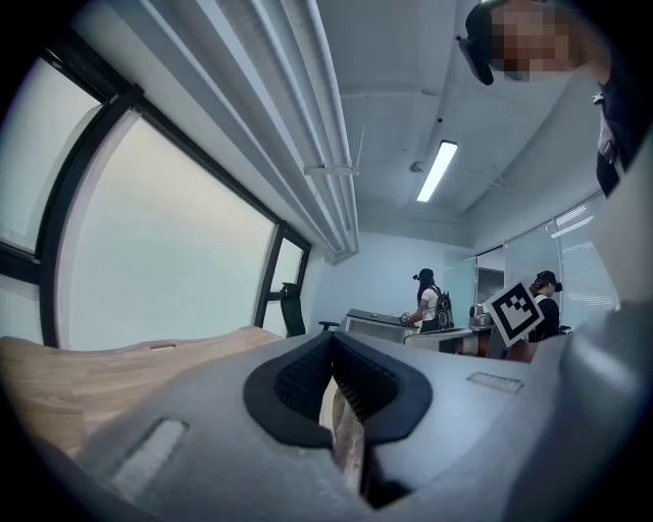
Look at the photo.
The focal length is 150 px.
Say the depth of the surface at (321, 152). The surface at (321, 152) sits about 972 mm away.
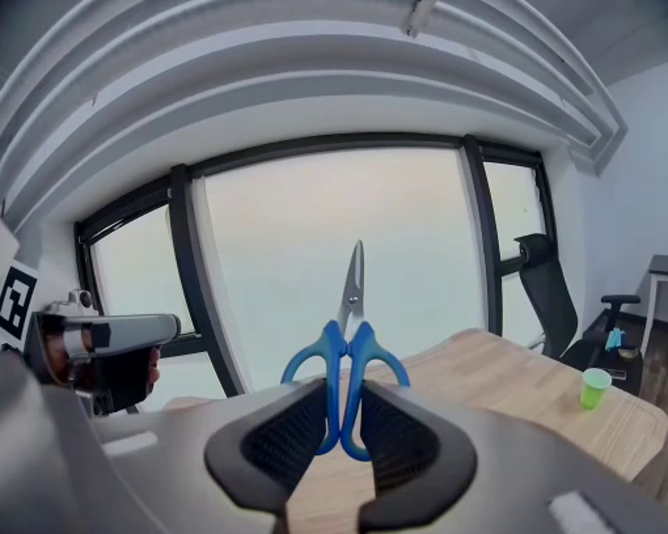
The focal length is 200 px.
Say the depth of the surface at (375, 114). The surface at (375, 114) sits about 811 mm away.
